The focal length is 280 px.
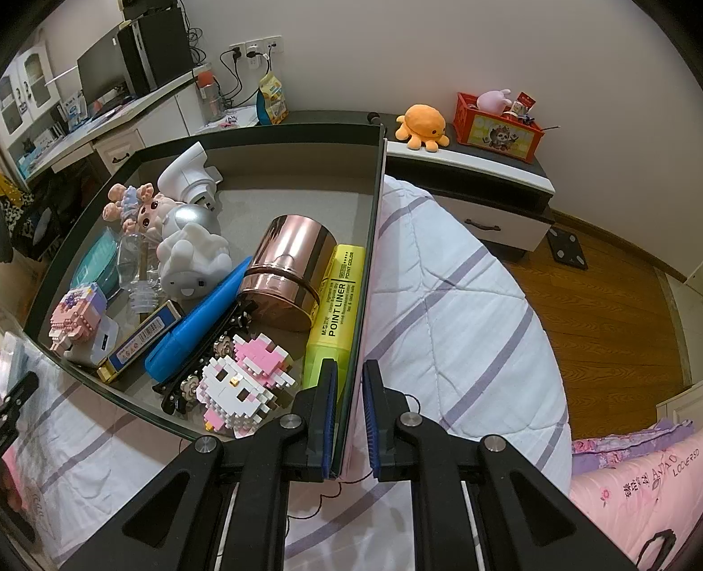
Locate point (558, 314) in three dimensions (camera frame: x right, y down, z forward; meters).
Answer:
(0.891, 0.111, 0.942)

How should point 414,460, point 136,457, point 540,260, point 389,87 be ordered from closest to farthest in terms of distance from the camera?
point 414,460, point 136,457, point 389,87, point 540,260

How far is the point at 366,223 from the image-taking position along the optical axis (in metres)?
0.207

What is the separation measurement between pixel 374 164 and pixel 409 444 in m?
0.209

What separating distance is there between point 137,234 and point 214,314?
10.1cm

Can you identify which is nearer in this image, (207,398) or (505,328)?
(207,398)

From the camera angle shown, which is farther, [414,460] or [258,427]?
[258,427]

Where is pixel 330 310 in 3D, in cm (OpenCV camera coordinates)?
(-1.2, 1.4, 15.1)

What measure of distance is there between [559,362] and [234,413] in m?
1.156

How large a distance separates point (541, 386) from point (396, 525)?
121mm

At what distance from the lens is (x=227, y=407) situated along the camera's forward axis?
111 mm

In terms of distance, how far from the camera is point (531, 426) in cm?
12.3

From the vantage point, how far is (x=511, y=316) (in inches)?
6.46

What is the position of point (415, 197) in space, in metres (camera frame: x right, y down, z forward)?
(0.056, -0.077, 0.229)

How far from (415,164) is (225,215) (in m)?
0.798

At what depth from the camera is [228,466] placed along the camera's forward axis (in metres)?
0.058

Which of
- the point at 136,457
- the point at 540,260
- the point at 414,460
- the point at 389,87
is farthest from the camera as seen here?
the point at 540,260

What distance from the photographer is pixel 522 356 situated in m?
0.148

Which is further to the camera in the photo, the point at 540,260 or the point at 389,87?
the point at 540,260

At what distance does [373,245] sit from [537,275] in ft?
4.040

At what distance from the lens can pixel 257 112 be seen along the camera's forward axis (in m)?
0.904

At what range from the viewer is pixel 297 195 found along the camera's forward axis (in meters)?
0.228

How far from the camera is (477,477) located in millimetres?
59
